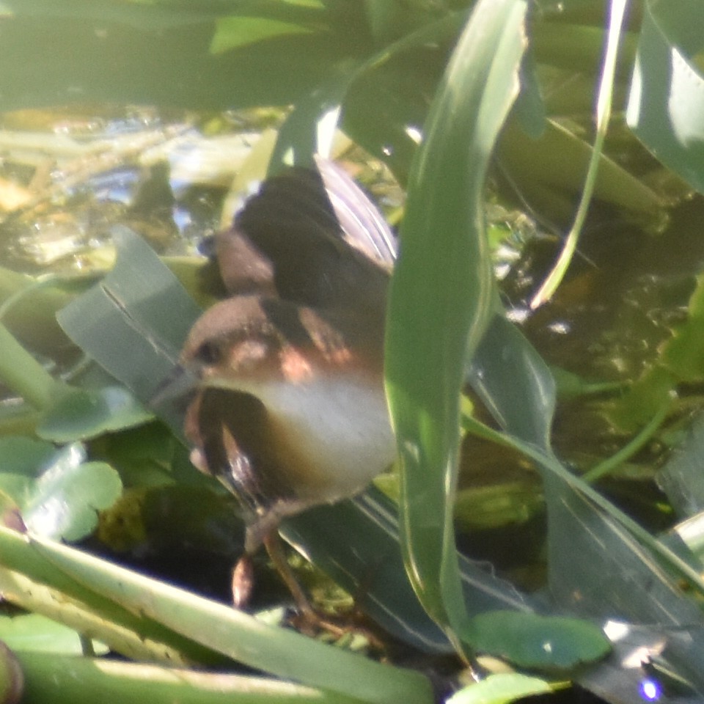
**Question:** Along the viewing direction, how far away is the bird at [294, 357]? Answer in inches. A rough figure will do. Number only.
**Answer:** 13

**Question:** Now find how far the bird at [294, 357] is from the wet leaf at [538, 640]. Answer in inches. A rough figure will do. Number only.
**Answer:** 4

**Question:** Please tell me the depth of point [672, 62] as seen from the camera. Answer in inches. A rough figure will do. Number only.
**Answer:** 12

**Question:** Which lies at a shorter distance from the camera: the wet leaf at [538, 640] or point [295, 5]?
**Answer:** wet leaf at [538, 640]

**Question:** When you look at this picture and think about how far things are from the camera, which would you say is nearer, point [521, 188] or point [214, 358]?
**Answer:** point [214, 358]

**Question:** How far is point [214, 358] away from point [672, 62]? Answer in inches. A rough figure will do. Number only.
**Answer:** 6

